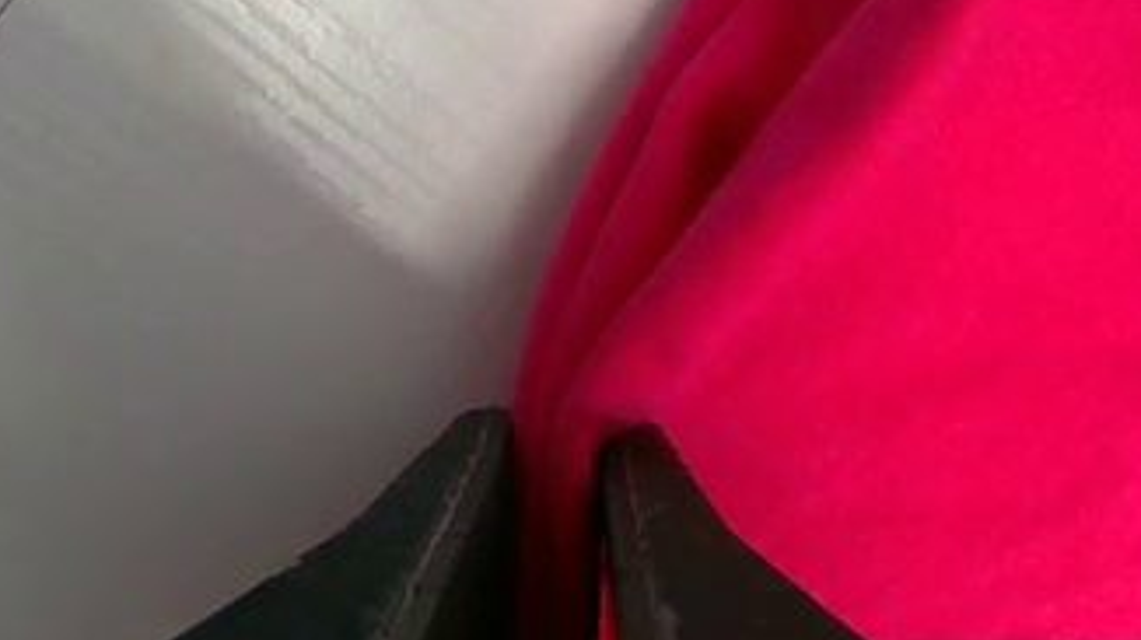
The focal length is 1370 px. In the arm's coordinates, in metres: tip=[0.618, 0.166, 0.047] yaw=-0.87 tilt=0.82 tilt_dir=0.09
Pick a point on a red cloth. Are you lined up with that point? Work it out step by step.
Red cloth: pixel (1027, 246)
Going straight down, the gripper lands at: (511, 400)
Gap right in the image ≈ 0.062 m
Gap up in the image ≈ 0.014 m
Image right, in the arm's axes = (cos(yaw), sin(yaw)) = (cos(-0.87), sin(-0.87)) = (0.645, -0.764)
Image up, in the arm's axes = (-sin(yaw), cos(yaw)) = (0.764, 0.645)
Move = gap right · image right + gap up · image up = 0.062 · (0.645, -0.764) + 0.014 · (0.764, 0.645) = (0.051, -0.038) m
New position = tip + move = (0.618, 0.166) + (0.051, -0.038) = (0.669, 0.128) m
Length of the move = √(0.051² + (-0.038)²) = 0.064 m
Lined up (within 0.02 m)? 0.064 ≥ 0.02, so no
